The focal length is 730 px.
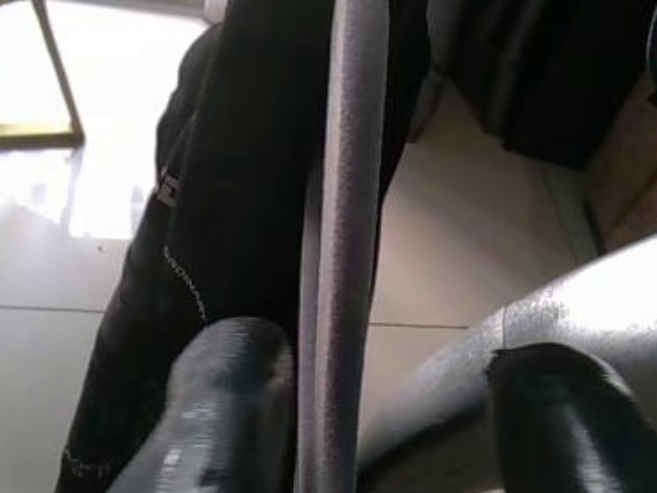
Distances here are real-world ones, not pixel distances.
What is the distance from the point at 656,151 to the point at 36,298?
89.3 centimetres

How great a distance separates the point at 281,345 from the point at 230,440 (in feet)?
0.079

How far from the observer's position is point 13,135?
111.6 cm

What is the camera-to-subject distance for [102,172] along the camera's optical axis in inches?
44.07

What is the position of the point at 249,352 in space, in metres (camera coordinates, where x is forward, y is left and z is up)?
(0.087, 0.009, -0.013)

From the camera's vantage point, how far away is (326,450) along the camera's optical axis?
0.088m

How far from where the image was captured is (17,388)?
34.93 inches

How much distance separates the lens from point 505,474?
0.085 meters

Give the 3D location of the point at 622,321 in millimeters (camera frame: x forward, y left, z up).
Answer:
(306, -122, -32)

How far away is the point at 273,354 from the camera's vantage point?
0.090 meters

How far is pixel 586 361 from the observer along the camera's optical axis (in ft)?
0.294

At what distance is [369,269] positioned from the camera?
0.095 metres

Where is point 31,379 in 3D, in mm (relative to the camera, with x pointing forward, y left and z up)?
(898, 367, -165)

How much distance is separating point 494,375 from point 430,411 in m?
0.315

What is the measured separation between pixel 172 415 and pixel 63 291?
0.971 metres

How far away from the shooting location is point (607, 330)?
1.009 ft
